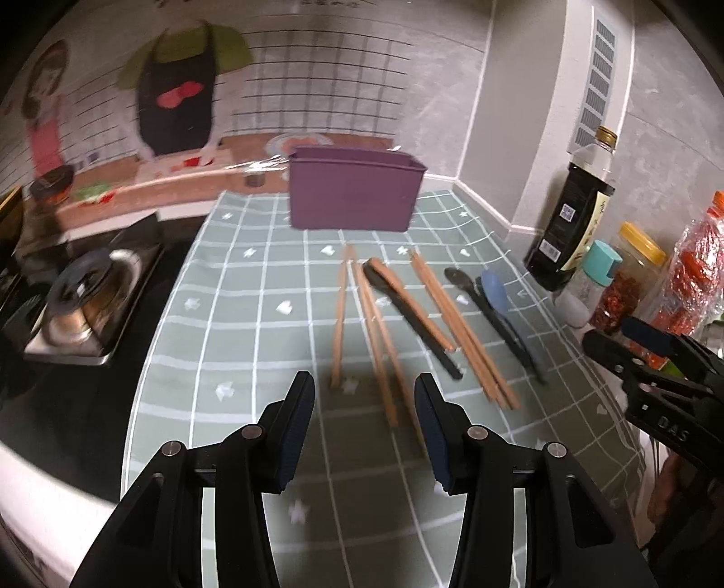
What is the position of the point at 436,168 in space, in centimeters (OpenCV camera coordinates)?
(14.5, -27.2, 49.1)

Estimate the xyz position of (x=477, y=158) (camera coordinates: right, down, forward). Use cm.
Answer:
(21.3, -27.4, 43.7)

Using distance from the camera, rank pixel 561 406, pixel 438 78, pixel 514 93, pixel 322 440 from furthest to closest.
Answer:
pixel 438 78
pixel 514 93
pixel 561 406
pixel 322 440

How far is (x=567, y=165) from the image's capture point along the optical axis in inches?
12.02

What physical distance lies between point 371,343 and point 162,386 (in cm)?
18.7

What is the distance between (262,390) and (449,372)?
6.20 inches

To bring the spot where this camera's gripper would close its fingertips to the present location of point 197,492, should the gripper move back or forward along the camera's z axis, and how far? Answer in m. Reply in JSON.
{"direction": "back", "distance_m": 0.072}

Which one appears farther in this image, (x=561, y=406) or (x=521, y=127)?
(x=521, y=127)

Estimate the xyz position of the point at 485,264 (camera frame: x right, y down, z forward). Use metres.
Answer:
(0.178, -0.060, 0.377)

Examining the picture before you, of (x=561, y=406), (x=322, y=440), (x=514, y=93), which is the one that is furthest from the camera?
(x=514, y=93)

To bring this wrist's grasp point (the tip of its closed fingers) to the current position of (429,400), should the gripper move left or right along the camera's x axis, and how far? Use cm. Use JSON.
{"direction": "right", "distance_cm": 2.4}

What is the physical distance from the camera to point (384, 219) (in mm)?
390

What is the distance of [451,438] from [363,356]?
16.5 cm

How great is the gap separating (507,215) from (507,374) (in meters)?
0.272

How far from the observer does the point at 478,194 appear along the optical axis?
17.74 inches

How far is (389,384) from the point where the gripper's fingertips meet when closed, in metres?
0.095

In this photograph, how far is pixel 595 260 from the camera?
0.829 feet

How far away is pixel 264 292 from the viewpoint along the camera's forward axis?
279 mm

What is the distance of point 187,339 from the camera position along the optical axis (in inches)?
8.48

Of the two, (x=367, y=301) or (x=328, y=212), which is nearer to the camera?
(x=367, y=301)

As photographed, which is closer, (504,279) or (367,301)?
(367,301)

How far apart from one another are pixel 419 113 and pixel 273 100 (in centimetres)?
25.5

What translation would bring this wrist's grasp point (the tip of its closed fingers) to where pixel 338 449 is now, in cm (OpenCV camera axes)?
(-1.7, 6.5, 4.4)

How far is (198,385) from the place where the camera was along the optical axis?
0.620ft

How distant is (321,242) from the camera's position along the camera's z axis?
0.359 meters

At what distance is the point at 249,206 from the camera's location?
0.412m

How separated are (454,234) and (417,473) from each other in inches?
14.39
